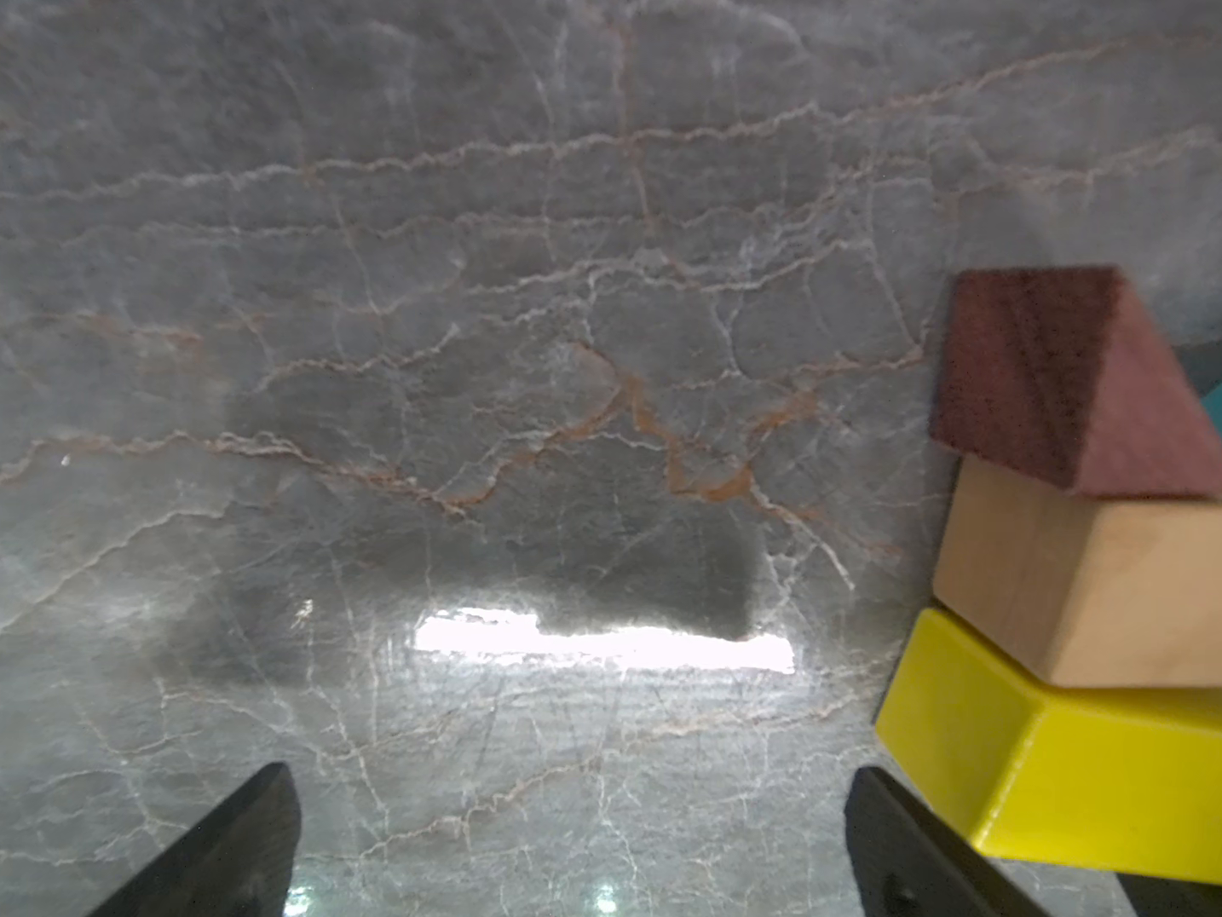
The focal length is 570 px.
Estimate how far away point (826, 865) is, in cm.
13.4
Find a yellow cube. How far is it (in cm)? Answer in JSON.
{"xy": [1156, 782], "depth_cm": 9.3}
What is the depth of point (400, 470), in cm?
10.1
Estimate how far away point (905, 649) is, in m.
0.118
